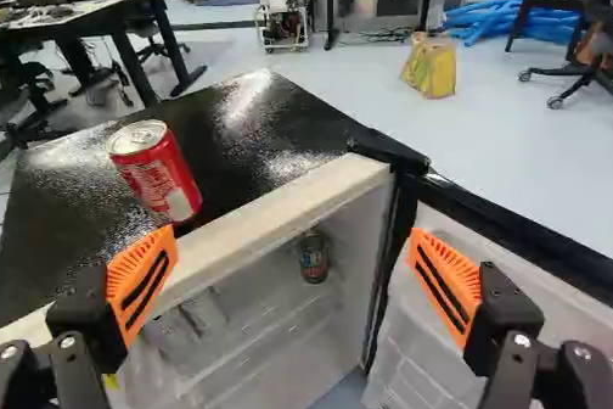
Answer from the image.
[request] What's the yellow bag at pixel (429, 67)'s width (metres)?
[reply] It's about 0.354 metres across.
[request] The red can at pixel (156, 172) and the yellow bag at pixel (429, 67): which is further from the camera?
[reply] The yellow bag, it's more distant.
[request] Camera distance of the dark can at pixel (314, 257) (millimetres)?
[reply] Somewhere near 603 millimetres.
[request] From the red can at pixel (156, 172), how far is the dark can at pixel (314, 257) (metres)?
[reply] It's about 0.416 metres.
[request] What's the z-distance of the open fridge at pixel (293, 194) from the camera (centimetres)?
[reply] The open fridge at pixel (293, 194) sits about 33.4 centimetres away.
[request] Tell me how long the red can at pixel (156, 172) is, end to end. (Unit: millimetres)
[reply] I make the red can at pixel (156, 172) about 112 millimetres.
